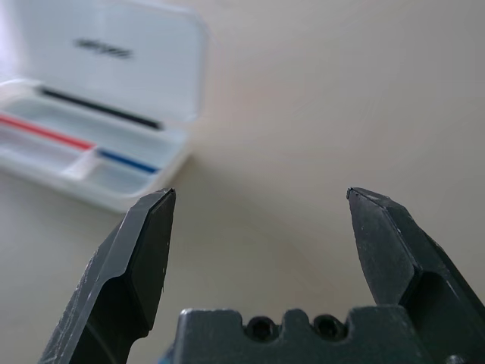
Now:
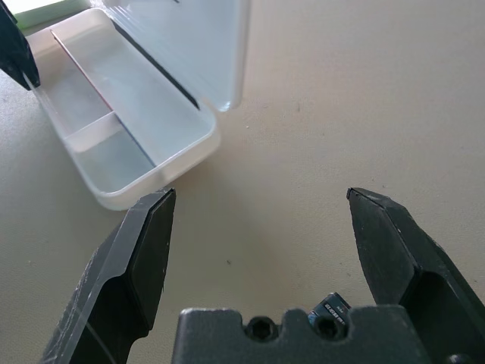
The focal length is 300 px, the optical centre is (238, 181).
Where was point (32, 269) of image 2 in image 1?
out of view
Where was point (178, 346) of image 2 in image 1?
on the gripper
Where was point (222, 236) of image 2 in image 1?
hidden
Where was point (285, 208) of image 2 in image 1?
hidden
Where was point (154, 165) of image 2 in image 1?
moved
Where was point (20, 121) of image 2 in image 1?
out of view
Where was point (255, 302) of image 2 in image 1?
hidden
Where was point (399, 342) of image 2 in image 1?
on the gripper
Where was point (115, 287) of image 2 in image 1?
on the gripper
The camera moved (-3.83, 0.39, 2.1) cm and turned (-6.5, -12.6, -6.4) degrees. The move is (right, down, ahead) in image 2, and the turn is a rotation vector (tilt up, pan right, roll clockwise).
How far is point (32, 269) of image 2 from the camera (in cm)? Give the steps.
Same point in image 1: out of view, so can't triangulate
Depth by eye ~ 16.4 cm
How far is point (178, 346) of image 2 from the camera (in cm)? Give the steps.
Same point in image 1: it moves with the camera, so can't triangulate
Depth by eye ~ 5.5 cm
